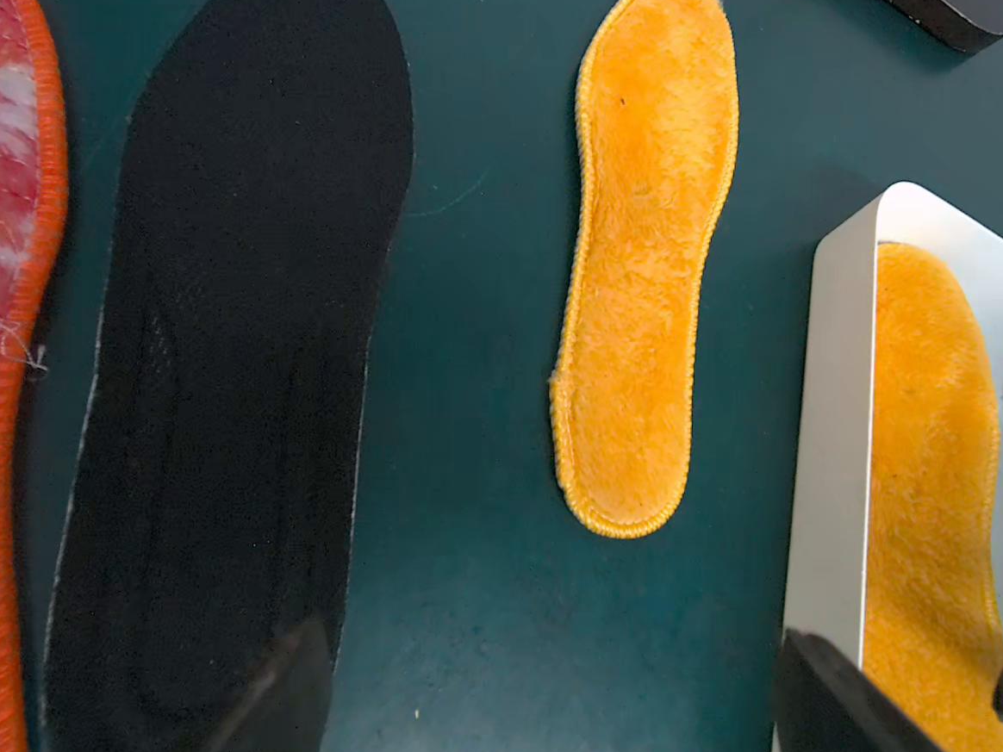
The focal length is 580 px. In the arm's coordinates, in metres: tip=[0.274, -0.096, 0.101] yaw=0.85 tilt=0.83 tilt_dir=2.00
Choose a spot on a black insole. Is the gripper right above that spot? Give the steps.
Black insole: pixel (268, 152)
Where the gripper would land: (436, 599)
Error right in the image ~ -0.060 m
Error up in the image ~ 0.124 m
Image right, in the arm's axes = (cos(yaw), sin(yaw)) = (cos(0.85), sin(0.85)) = (0.660, 0.751)
Image up, in the arm's axes = (-sin(yaw), cos(yaw)) = (-0.751, 0.660)
Move = error right * image right + error up * image up = -0.060 * (0.660, 0.751) + 0.124 * (-0.751, 0.660) = (-0.133, 0.037) m
New position = tip + move = (0.274, -0.096) + (-0.133, 0.037) = (0.141, -0.059) m
Length of the move = sqrt((-0.133)**2 + 0.037**2) = 0.138 m
Lined up (within 0.02 m)? 0.138 >= 0.02, so no
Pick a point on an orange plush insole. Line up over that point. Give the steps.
Orange plush insole: pixel (659, 66)
Where the gripper would land: (436, 599)
Error right in the image ~ 0.083 m
Error up in the image ~ 0.197 m
Image right, in the arm's axes = (cos(yaw), sin(yaw)) = (cos(0.85), sin(0.85)) = (0.660, 0.751)
Image up, in the arm's axes = (-sin(yaw), cos(yaw)) = (-0.751, 0.660)
Move = error right * image right + error up * image up = 0.083 * (0.660, 0.751) + 0.197 * (-0.751, 0.660) = (-0.093, 0.192) m
New position = tip + move = (0.274, -0.096) + (-0.093, 0.192) = (0.181, 0.096) m
Length of the move = sqrt((-0.093)**2 + 0.192**2) = 0.213 m
Lined up to begin with (within 0.02 m)? 0.213 >= 0.02, so no
